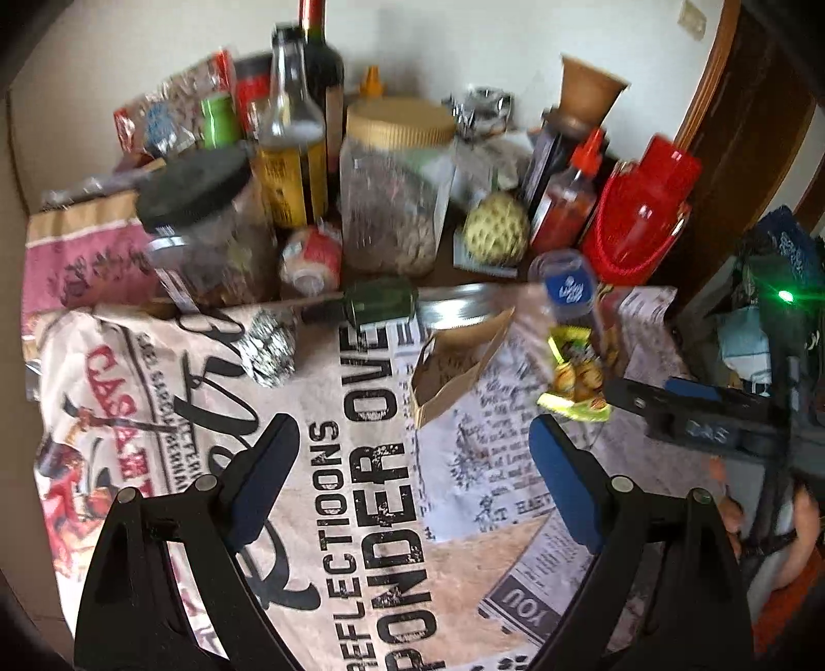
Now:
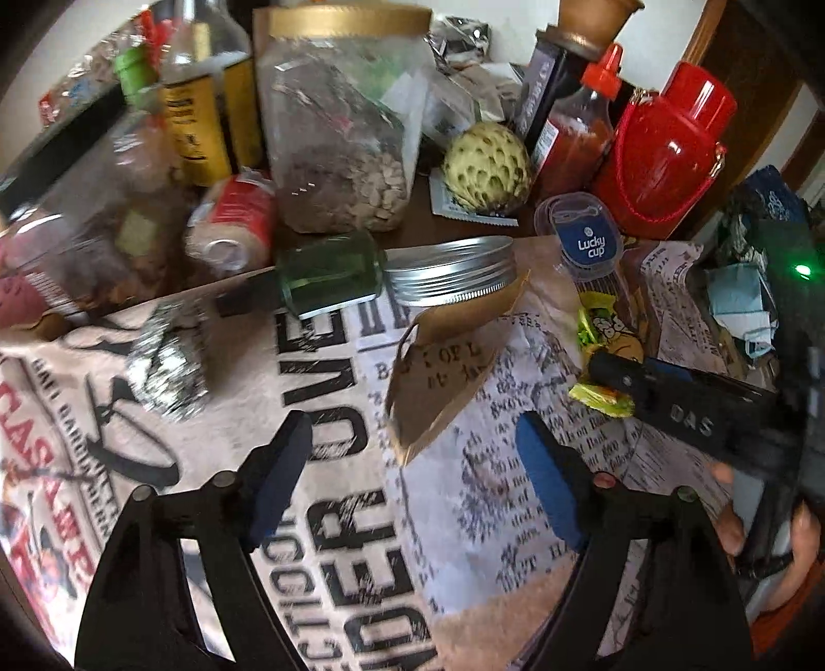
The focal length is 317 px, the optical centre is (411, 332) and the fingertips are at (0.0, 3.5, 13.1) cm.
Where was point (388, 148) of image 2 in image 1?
[423, 211]
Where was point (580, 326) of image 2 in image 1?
[552, 351]
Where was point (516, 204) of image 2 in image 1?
[513, 261]
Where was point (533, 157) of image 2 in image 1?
[533, 222]
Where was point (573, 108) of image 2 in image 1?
[564, 182]
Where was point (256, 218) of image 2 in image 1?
[330, 259]
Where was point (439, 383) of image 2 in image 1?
[446, 380]
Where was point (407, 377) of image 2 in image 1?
[426, 374]
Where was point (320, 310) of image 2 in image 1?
[372, 326]
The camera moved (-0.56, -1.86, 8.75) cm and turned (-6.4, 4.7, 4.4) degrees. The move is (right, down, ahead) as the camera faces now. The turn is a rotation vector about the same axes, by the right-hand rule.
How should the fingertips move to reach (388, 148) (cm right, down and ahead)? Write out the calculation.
Match in image 1: (423, 211)
Lens distortion: too large to triangulate
Depth by eye ≈ 16.4 cm
Right of the camera ≈ -1.4 cm
Down from the camera ≈ -10.8 cm
Offset = (right, down, depth) − fingertips = (-1.4, -10.8, 16.4) − (0.0, 3.5, 13.1) = (-1.4, -14.3, 3.3) cm
Would the fingertips close on that exact spot? no
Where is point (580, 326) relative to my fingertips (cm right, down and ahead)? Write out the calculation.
Match in image 1: (552, 351)
Lens distortion: too large to triangulate
Depth by eye ≈ 19.0 cm
Right of the camera ≈ 11.3 cm
Down from the camera ≈ -0.4 cm
Offset = (right, down, depth) − fingertips = (11.3, -0.4, 19.0) − (0.0, 3.5, 13.1) = (11.3, -3.9, 5.9) cm
Would the fingertips close on that exact spot? no
